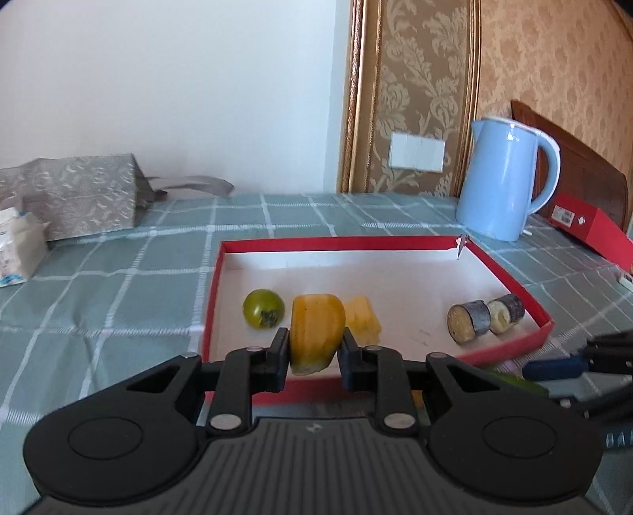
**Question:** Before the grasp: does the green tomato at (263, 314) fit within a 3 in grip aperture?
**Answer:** yes

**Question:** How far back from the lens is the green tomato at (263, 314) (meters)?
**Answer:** I'd estimate 0.226 m.

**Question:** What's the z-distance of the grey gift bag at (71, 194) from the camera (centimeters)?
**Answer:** I'd estimate 33.5 cm.

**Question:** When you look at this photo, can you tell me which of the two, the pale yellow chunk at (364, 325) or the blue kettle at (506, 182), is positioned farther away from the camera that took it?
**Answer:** I think the blue kettle.

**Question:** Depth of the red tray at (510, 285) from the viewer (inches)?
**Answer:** Looks like 11.1 in.

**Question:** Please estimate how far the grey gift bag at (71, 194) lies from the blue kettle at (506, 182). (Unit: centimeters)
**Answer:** About 74.7 cm.

